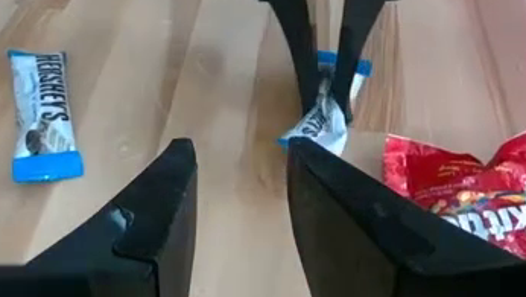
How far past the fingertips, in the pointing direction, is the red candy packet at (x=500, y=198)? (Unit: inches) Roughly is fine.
Close to 4 in.
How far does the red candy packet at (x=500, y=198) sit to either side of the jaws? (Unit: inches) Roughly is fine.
Maybe 5 in right.
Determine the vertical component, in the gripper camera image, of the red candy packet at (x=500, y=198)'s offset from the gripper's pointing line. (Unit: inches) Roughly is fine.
A correction of 3 in down.
